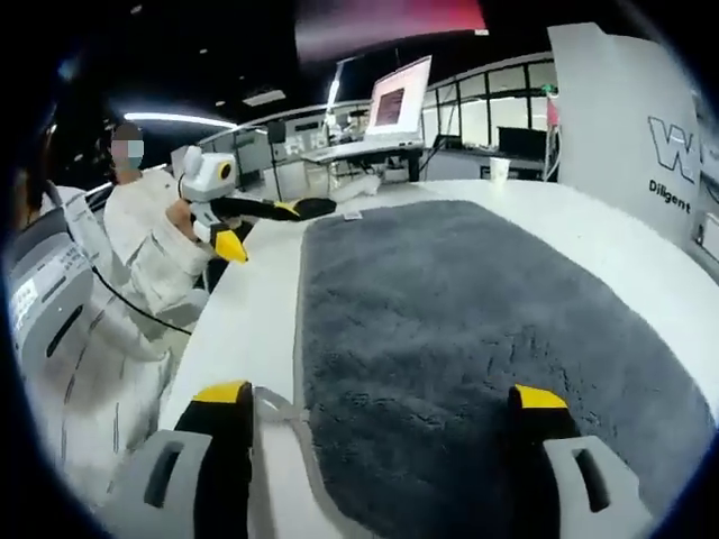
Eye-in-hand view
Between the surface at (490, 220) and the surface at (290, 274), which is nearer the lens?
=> The surface at (290, 274).
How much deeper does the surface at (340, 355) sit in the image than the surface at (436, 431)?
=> 5.7 cm.
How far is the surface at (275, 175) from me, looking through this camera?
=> 319.5 cm.
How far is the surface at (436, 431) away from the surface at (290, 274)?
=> 23.5 cm.
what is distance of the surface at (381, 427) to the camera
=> 11.5 cm.
